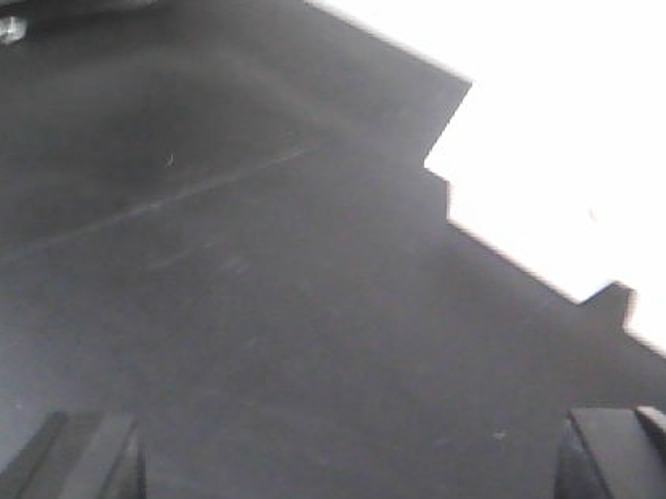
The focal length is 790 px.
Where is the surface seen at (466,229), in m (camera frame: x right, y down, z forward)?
(0.105, -0.016, 0.618)

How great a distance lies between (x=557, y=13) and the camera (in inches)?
27.20

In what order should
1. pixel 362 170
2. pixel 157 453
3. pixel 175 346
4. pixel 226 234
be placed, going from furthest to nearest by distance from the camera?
1. pixel 362 170
2. pixel 226 234
3. pixel 175 346
4. pixel 157 453

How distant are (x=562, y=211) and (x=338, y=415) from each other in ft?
0.65

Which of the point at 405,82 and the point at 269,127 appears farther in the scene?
the point at 405,82

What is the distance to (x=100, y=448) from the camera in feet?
0.34

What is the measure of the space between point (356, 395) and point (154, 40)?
567mm

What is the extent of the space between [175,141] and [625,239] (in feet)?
1.36

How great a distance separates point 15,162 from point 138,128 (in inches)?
4.64

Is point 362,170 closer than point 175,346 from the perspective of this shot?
No

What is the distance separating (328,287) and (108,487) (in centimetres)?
48.8

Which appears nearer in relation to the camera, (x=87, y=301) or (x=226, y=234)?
(x=87, y=301)

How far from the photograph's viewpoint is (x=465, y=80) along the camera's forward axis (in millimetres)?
850

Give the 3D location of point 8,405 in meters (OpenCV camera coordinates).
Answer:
(-0.183, 0.089, 0.455)

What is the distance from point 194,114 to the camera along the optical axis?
778 mm

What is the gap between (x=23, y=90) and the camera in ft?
2.57

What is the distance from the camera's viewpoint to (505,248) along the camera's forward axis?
57.5 cm

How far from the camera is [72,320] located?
52.4cm

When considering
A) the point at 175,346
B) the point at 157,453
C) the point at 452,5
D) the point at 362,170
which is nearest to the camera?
the point at 157,453

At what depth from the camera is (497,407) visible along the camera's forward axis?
1.624ft

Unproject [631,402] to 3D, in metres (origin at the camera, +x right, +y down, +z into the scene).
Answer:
(0.191, 0.098, 0.502)

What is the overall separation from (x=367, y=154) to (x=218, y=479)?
386 millimetres

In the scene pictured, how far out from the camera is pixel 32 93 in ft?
2.55
